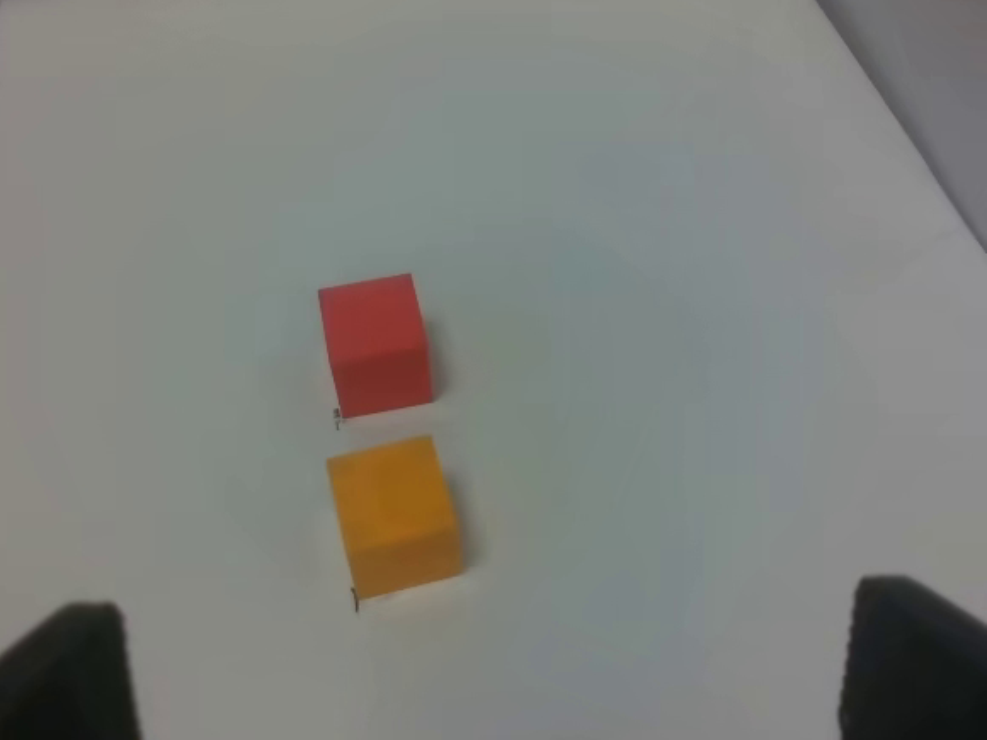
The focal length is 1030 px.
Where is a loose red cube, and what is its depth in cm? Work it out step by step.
Position in the image: (376, 344)
Endpoints: (366, 282), (389, 409)
Size in pixels = √((389 − 366)² + (409 − 282)²) = 129 px
True size ≈ 5.6 cm
Depth = focal length × true size ÷ size in pixels = 1030 × 5.6 ÷ 129 = 44.7 cm
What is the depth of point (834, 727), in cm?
36.0
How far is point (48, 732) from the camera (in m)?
0.098
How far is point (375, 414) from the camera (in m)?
0.452
